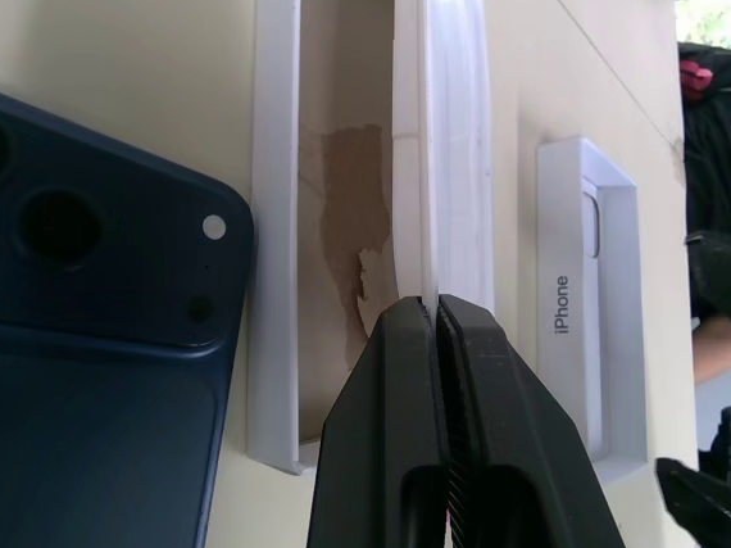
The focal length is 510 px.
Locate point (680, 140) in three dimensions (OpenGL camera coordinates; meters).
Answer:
(0.333, 0.142, -0.516)

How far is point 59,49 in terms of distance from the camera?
0.342ft

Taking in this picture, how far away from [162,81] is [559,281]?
21.1 centimetres

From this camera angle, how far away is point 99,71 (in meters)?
0.109

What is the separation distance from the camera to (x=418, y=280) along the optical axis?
0.323ft

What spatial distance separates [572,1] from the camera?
0.310 metres

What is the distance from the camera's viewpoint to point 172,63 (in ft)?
0.398

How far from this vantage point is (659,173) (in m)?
0.441

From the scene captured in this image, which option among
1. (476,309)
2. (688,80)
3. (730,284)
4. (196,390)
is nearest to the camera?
(476,309)

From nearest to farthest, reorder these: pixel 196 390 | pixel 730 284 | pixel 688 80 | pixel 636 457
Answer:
pixel 196 390, pixel 730 284, pixel 636 457, pixel 688 80

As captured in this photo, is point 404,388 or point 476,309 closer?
point 404,388

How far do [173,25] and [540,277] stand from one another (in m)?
0.203

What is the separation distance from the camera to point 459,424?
2.58 inches

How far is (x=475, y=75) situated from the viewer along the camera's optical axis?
14.6cm

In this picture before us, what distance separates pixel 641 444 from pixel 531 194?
0.169 m

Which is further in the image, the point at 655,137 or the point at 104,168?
the point at 655,137

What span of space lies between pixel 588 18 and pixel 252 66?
0.289 metres

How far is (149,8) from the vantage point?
0.387 feet

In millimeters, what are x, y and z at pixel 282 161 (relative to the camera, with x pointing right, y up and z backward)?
(-21, 29, -131)

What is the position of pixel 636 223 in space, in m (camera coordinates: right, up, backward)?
(0.170, 0.031, -0.308)

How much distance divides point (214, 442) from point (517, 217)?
178 millimetres

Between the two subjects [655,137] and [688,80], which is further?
[688,80]

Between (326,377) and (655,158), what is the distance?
1.376 feet
